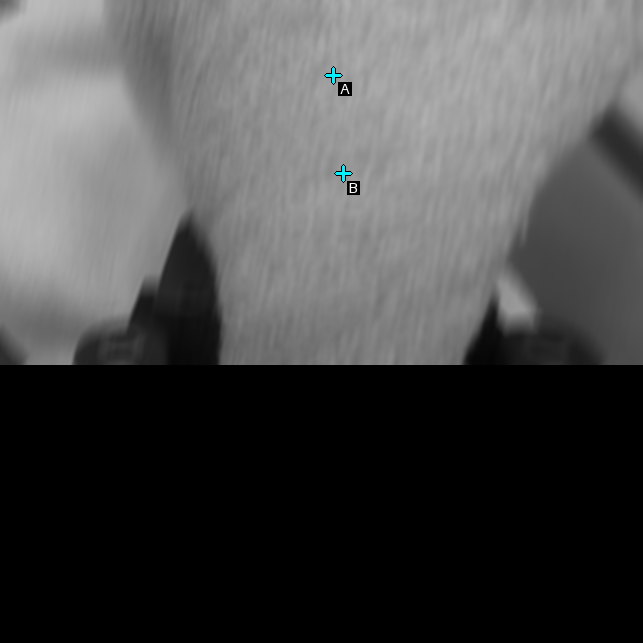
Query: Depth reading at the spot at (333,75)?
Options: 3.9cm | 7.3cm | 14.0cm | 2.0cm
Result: 7.3cm
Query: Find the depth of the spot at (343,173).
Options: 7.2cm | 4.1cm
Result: 7.2cm
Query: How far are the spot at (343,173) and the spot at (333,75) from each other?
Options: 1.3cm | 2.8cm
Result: 1.3cm
